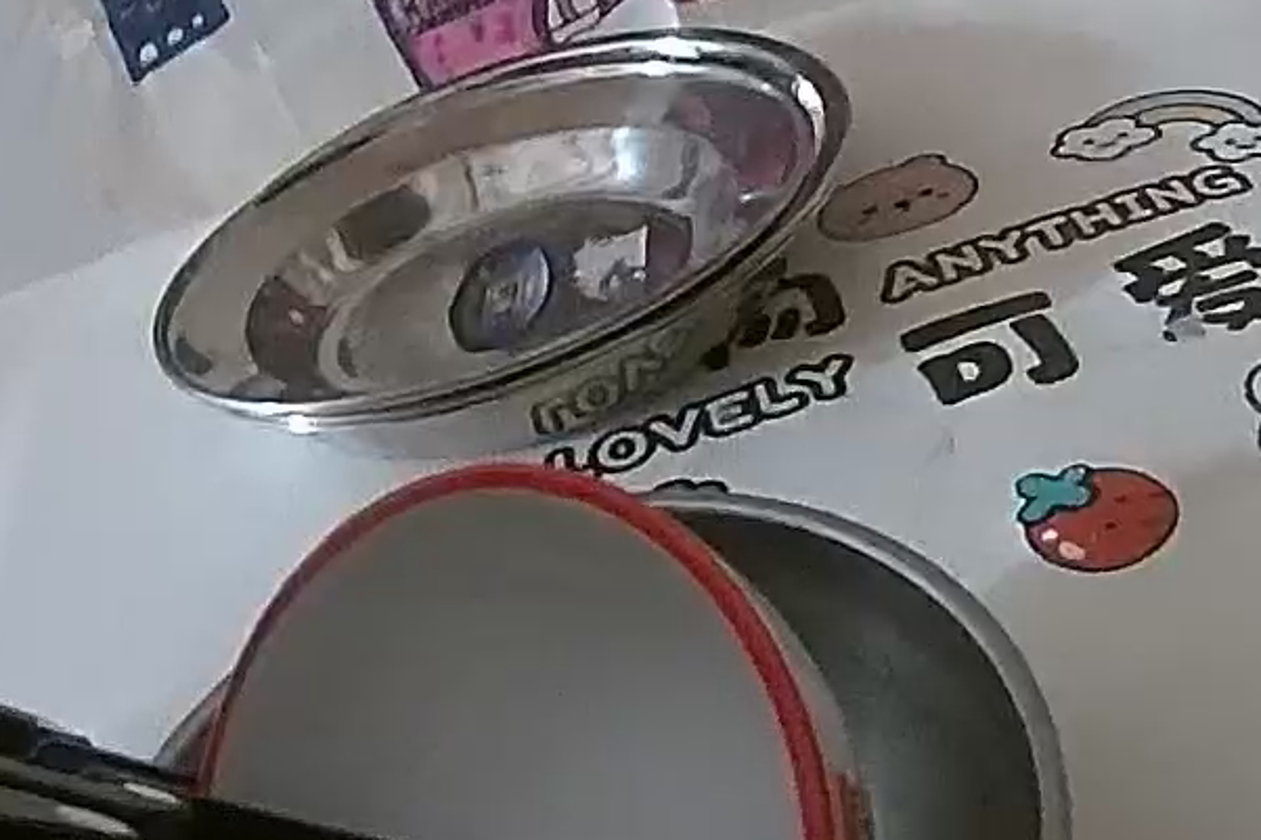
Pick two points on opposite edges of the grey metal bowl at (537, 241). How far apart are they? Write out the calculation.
Physical size ≈ 16.1 cm
Edge pixels: (167, 370), (839, 154)
Size in the image = √((839 − 167)² + (370 − 154)²) = 706 px
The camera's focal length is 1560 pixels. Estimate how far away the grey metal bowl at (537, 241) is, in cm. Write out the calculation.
Distance = focal length × physical size ÷ size in the image = 1560 × 16.1 ÷ 706 = 35.6 cm
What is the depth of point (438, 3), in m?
0.459
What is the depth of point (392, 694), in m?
0.176
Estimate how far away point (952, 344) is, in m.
0.327
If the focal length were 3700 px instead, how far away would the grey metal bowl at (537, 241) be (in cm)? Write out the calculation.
Distance = focal length × physical size ÷ size in the image = 3700 × 16.1 ÷ 706 = 84.4 cm
